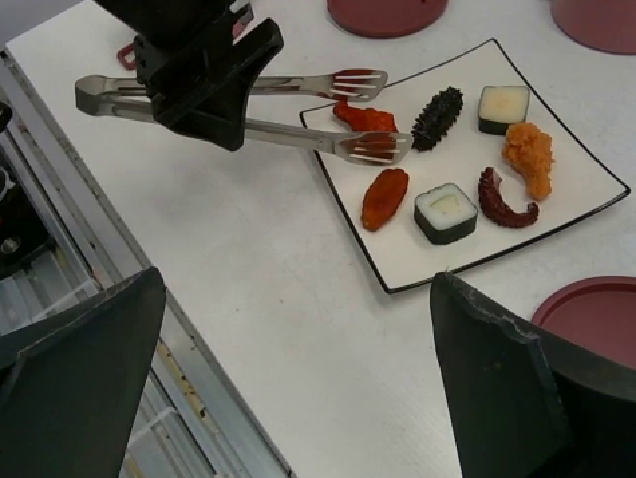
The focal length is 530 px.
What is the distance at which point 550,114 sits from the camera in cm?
47.9

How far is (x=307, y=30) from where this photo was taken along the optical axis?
616mm

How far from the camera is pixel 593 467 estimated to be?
6.3 cm

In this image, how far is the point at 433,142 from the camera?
48.0 cm

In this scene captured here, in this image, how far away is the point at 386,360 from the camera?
0.400 m

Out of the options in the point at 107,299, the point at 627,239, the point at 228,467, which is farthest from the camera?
the point at 627,239

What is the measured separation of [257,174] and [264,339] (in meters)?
0.170

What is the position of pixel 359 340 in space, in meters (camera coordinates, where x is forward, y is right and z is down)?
(0.412, 0.032, 0.079)

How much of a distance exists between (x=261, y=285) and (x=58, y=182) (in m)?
0.274

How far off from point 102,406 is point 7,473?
32 millimetres

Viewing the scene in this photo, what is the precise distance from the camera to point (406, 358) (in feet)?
1.307

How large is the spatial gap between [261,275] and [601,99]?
362 millimetres

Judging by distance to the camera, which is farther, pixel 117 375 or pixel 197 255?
pixel 197 255

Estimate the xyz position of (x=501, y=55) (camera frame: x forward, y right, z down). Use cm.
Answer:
(51.3, 18.2, -18.2)

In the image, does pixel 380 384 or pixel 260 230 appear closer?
pixel 380 384

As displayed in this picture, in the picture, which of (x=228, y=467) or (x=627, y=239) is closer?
(x=228, y=467)

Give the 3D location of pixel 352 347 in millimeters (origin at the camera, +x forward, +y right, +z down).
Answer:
(409, 27, 84)

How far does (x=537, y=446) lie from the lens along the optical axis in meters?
0.078

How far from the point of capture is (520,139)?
432 millimetres

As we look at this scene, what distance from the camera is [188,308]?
1.471 feet

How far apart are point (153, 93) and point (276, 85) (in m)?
0.135

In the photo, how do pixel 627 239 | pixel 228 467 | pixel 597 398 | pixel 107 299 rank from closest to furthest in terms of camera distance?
1. pixel 597 398
2. pixel 107 299
3. pixel 228 467
4. pixel 627 239

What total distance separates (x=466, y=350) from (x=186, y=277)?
0.380 metres
